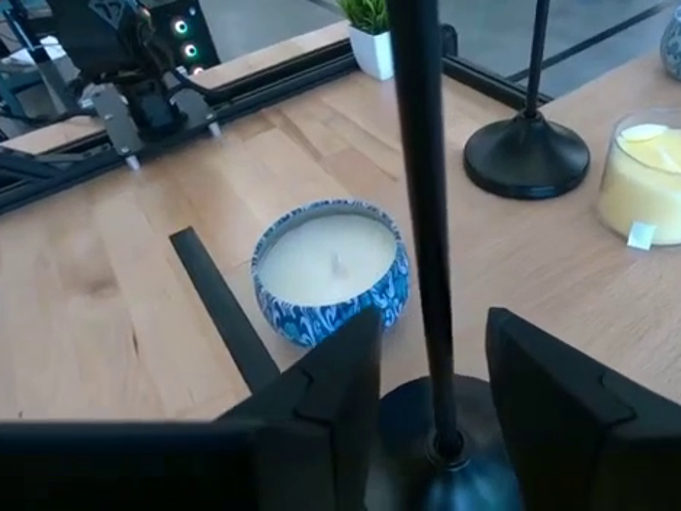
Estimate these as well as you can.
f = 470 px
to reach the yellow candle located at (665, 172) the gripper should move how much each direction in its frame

right 98 mm, up 18 mm, forward 91 mm

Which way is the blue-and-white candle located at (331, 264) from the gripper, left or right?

left

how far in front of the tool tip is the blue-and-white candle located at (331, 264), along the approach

72 mm

